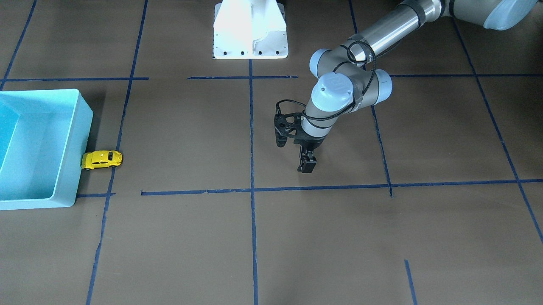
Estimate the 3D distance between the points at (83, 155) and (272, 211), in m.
0.559
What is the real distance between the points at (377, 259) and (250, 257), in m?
0.334
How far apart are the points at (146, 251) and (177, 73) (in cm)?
57.4
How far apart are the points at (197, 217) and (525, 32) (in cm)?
139.6
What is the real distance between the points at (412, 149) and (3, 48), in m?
1.396
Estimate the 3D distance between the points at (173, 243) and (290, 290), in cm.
32.4
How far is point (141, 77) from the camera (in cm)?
97.4
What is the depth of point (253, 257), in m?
0.759
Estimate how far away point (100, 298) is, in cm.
70.7
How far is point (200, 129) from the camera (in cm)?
91.1
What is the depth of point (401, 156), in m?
0.896
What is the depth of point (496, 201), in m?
0.852
